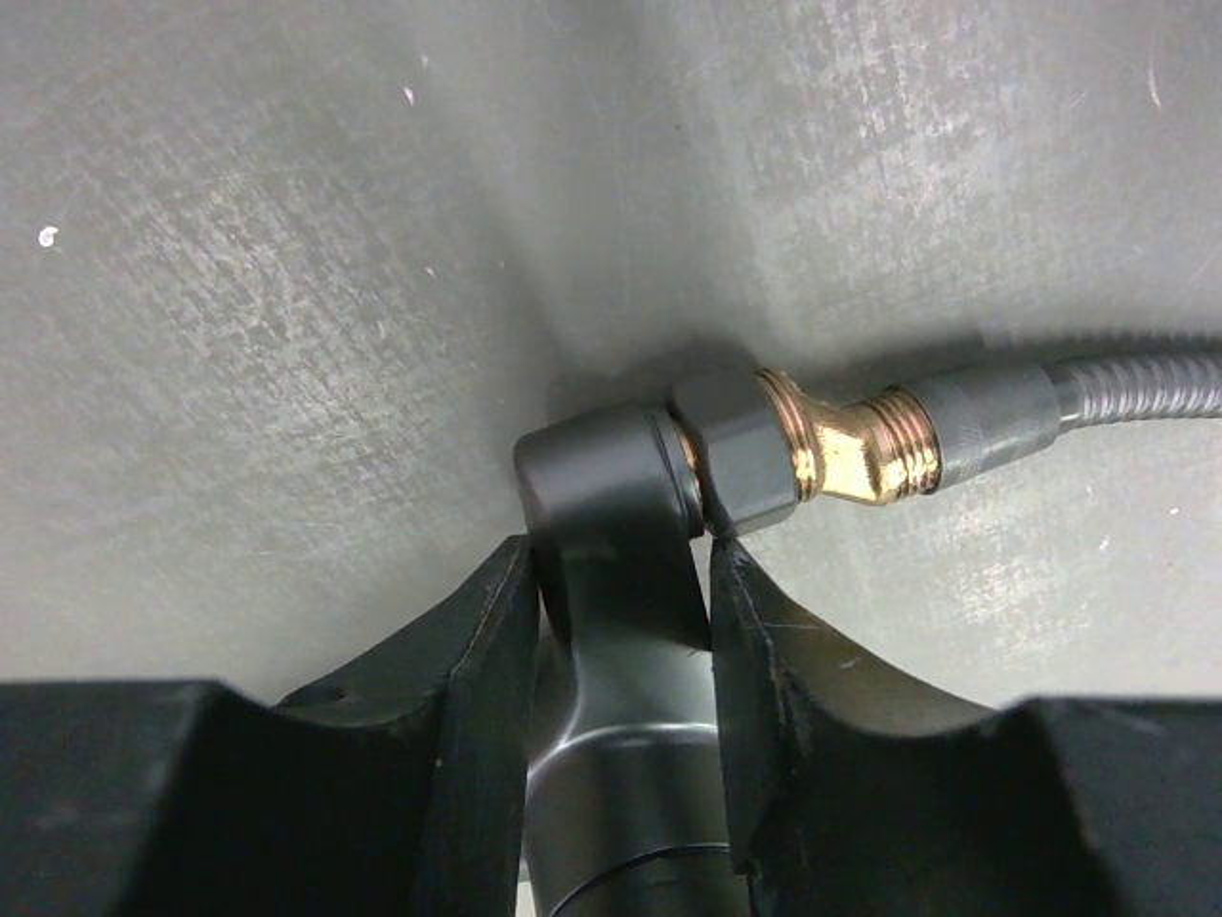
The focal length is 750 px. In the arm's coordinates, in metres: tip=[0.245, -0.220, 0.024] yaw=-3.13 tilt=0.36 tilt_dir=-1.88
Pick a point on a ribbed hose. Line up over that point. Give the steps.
Ribbed hose: pixel (1156, 386)
Spot straight below the gripper: (625, 555)
Offset right in the image ~ 0.104 m
Offset up in the image ~ 0.031 m
Image right, in the arm's axes = (cos(yaw), sin(yaw)) = (cos(-3.13), sin(-3.13)) = (-1.000, -0.012)
Image up, in the arm's axes = (-sin(yaw), cos(yaw)) = (0.012, -1.000)
Move = offset right * image right + offset up * image up = 0.104 * (-1.000, -0.012) + 0.031 * (0.012, -1.000) = (-0.104, -0.032) m
Goal = tip + move = (0.245, -0.220) + (-0.104, -0.032) = (0.141, -0.252) m
Distance to move = sqrt((-0.104)**2 + (-0.032)**2) = 0.109 m
Lined up already (within 0.02 m)? 0.109 >= 0.02, so no
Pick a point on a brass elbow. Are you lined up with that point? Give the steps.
Brass elbow: pixel (867, 453)
Spot straight below the gripper: (625, 555)
Offset right in the image ~ 0.042 m
Offset up in the image ~ 0.026 m
Image right, in the arm's axes = (cos(yaw), sin(yaw)) = (cos(-3.13), sin(-3.13)) = (-1.000, -0.012)
Image up, in the arm's axes = (-sin(yaw), cos(yaw)) = (0.012, -1.000)
Move = offset right * image right + offset up * image up = 0.042 * (-1.000, -0.012) + 0.026 * (0.012, -1.000) = (-0.042, -0.027) m
Goal = tip + move = (0.245, -0.220) + (-0.042, -0.027) = (0.203, -0.247) m
Distance to move = sqrt((-0.042)**2 + (-0.027)**2) = 0.050 m
Lined up (within 0.02 m)? 0.050 >= 0.02, so no
